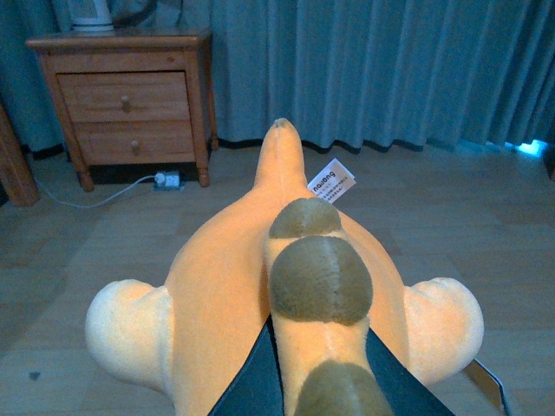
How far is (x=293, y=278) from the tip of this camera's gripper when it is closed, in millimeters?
31

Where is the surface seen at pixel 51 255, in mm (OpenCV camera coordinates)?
(-644, 126, 975)

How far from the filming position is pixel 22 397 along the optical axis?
62.4cm

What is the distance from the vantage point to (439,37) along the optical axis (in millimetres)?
1255

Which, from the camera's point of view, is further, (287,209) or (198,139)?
(198,139)

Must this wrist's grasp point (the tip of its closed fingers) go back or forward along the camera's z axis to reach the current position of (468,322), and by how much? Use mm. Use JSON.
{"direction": "forward", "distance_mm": 61}

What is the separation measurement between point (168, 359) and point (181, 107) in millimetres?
1120

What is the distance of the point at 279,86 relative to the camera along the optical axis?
1364 millimetres

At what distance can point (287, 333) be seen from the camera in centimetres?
6.9

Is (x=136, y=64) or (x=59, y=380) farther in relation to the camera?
(x=136, y=64)

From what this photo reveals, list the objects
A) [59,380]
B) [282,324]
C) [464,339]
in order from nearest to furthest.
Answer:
[282,324] → [464,339] → [59,380]

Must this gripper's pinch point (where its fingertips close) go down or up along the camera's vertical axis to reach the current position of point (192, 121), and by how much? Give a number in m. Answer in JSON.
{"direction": "up", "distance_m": 0.327}

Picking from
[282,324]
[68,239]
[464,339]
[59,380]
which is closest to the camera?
[282,324]

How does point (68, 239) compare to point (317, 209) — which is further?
point (68, 239)

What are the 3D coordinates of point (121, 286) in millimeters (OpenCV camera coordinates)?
(-77, 37, 170)

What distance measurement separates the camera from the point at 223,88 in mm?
1387

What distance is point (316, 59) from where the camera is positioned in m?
1.312

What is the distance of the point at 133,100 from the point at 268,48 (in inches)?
20.66

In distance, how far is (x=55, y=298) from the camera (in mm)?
830

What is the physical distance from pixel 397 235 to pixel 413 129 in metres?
0.657

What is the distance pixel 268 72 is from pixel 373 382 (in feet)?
4.581

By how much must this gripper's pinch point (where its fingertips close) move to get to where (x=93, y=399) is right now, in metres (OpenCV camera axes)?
(-0.337, 0.314, 0.510)

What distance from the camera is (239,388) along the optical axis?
6.3 centimetres

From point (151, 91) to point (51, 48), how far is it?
0.981 ft

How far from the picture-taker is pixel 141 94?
1.109 meters

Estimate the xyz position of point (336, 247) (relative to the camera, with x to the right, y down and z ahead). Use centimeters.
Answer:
(1.3, 0.8, 7.4)

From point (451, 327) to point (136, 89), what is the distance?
117.0 centimetres
